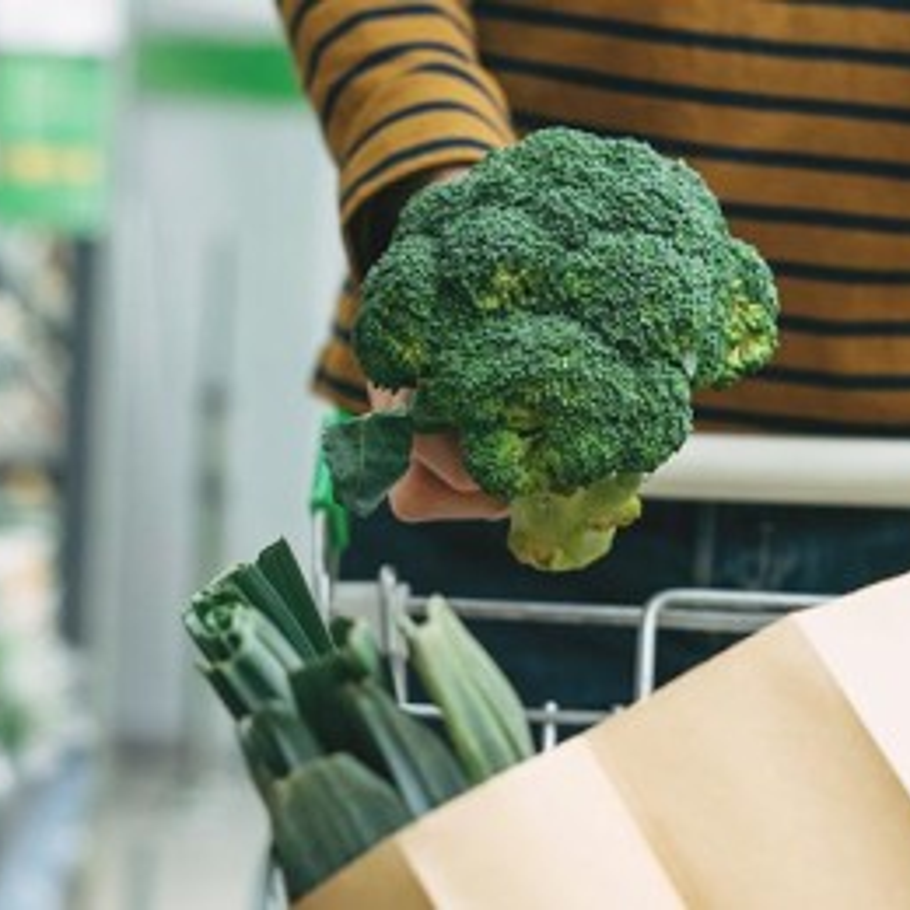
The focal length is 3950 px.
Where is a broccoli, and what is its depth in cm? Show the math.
Position in the image: (554, 334)
Opposite edges: (358, 509), (705, 190)
Span in pixels = sqrt((705 - 358)^2 + (509 - 190)^2) = 471 px
Physical span ≈ 17.0 cm
Depth = focal length * physical span / span in pixels = 3950 * 17.0 / 471 = 142.6 cm
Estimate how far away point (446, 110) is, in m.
1.645
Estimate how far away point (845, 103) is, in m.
1.853
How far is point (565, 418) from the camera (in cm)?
140.9
